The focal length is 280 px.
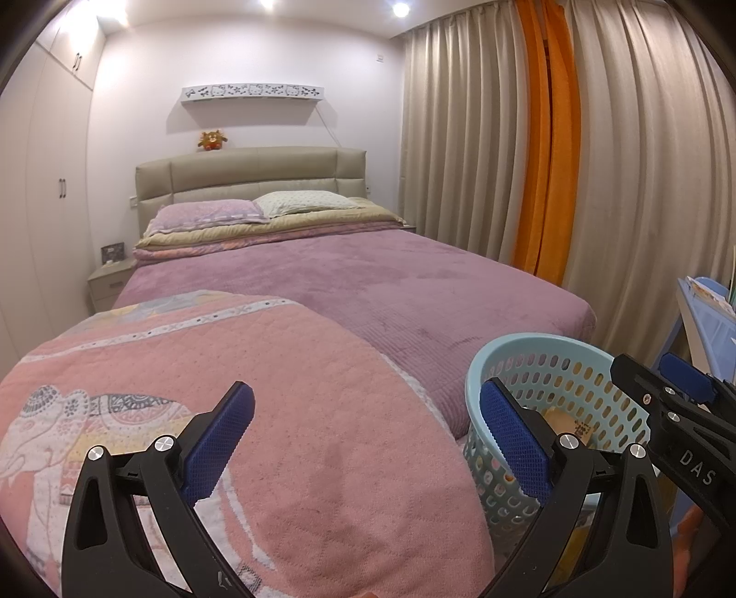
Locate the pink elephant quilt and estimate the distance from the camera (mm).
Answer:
(276, 390), 218 mm

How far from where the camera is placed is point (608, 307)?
3.993 feet

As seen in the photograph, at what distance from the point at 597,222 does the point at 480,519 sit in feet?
5.717

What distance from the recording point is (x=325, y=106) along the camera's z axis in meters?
1.993

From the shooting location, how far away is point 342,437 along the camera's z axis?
0.600 ft

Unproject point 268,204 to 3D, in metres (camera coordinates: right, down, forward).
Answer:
(-0.606, -0.614, 1.576)

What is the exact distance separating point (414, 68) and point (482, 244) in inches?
72.11

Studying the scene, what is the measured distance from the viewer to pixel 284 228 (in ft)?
4.961

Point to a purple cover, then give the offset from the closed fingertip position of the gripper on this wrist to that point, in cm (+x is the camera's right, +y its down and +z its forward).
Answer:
(368, 285), offset (0.2, -10.1, 80.7)

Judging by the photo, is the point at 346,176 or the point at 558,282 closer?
the point at 558,282

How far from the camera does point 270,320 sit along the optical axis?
1.019 feet

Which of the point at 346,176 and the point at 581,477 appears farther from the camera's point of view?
the point at 346,176

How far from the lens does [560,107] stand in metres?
1.122

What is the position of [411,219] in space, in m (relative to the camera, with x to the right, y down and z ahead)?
(0.406, -0.820, 2.593)

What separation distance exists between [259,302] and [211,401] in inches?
6.52

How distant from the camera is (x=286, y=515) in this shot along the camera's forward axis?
0.126 meters

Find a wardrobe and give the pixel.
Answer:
(41, 207)

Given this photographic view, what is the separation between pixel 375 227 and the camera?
1839 millimetres

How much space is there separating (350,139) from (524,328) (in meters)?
2.270

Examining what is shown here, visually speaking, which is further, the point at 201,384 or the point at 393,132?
the point at 393,132
